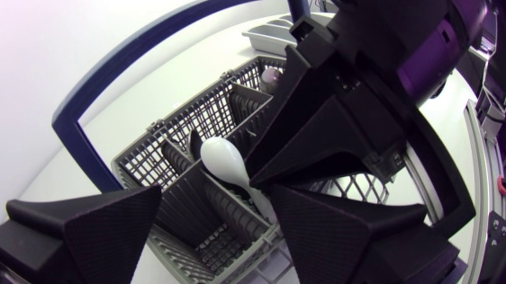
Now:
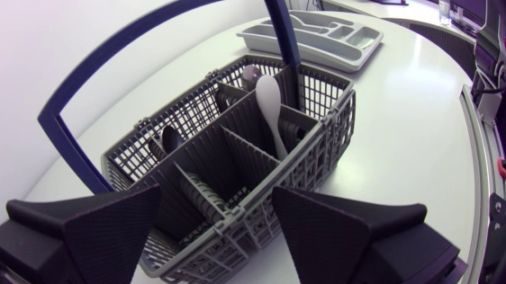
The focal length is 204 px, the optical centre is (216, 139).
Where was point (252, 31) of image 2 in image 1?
[258, 31]
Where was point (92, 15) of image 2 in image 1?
[91, 8]
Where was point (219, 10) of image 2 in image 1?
hidden
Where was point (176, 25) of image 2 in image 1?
hidden
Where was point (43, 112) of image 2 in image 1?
moved
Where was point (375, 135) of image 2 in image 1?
hidden
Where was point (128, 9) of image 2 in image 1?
[129, 2]
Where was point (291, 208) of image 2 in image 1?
on the gripper
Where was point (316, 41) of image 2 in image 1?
hidden
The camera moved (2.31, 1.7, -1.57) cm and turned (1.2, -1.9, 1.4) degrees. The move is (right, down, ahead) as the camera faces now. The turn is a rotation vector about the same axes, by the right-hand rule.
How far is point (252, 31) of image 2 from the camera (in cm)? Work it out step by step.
Same point in image 1: (258, 31)
Lens distortion: too large to triangulate
Depth ≈ 54.9 cm
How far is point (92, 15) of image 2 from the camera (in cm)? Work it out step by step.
Same point in image 1: (91, 8)
Lens distortion: too large to triangulate
Depth ≈ 45.2 cm
